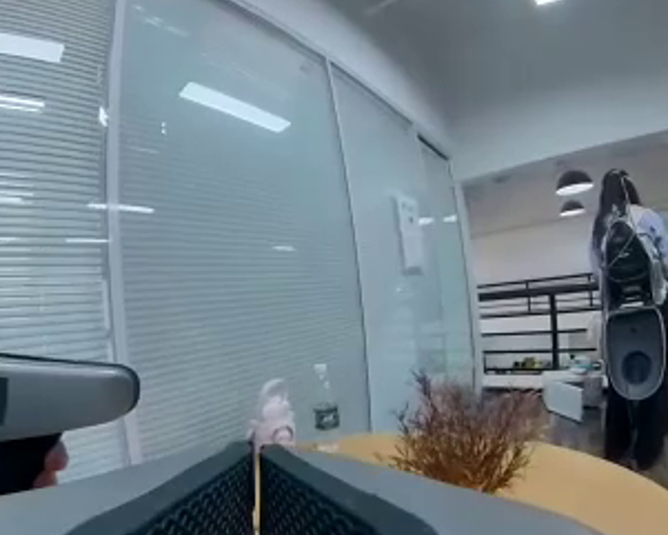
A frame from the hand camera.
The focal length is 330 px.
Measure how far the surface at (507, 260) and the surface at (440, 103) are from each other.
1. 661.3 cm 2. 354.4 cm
2.
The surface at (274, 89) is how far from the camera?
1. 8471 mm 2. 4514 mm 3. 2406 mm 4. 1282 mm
4.
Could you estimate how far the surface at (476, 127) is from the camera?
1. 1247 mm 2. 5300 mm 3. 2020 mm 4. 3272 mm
4.
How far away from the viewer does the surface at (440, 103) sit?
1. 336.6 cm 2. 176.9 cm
1.
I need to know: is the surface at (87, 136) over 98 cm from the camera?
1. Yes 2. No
2.
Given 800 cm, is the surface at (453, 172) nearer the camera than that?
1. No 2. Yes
2.
